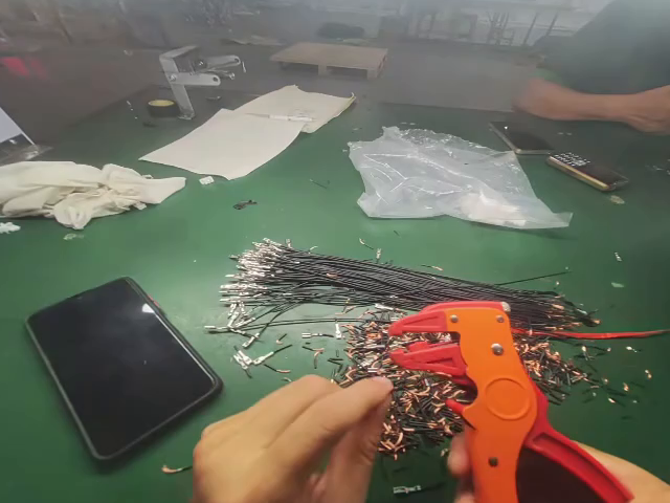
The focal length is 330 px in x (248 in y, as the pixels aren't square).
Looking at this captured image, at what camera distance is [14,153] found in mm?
518

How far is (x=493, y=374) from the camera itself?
0.537ft

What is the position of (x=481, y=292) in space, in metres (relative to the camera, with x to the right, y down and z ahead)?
(0.144, 0.053, 0.313)

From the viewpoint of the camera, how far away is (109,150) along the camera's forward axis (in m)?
0.54

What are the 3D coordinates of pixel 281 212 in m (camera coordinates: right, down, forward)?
(-0.065, -0.066, 0.422)

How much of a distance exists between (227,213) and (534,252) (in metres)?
0.38

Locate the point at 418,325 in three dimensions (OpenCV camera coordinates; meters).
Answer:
(0.045, 0.053, 0.177)

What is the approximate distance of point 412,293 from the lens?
31.3 cm

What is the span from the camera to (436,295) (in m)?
0.31

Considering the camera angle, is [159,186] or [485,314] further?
[159,186]

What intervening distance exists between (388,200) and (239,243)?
0.18 metres

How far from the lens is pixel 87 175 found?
0.40m

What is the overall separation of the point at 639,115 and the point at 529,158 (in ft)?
0.77

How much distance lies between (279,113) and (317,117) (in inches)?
3.05

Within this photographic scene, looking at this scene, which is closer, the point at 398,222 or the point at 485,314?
the point at 485,314

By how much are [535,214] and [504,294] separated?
0.480ft

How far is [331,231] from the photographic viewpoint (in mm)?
393

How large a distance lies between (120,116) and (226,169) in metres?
0.36

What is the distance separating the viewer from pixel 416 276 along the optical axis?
0.33 meters

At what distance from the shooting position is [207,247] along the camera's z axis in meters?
0.37
